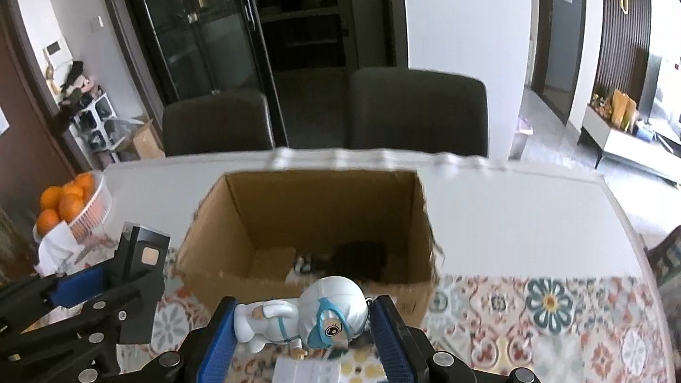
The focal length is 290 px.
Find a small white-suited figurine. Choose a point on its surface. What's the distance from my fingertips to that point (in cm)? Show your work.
Where the fingertips would meet: at (307, 308), depth: about 12.9 cm
Small white-suited figurine: at (328, 315), depth: about 9.8 cm
Forward = object depth - fingertip depth = 9.8 - 12.9 = -3.1 cm
Right of the fingertips: about 0.7 cm
Down from the fingertips: about -0.6 cm
Distance = sqrt(forward^2 + right^2 + down^2) = sqrt((-3.1)^2 + 0.7^2 + (-0.6)^2) = 3.2 cm
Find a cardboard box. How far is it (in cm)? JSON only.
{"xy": [252, 225], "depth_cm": 40.6}
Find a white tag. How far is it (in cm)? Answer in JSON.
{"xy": [307, 379], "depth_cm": 29.7}
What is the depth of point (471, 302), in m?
0.335
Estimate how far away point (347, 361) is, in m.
0.319
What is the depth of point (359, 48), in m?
1.321
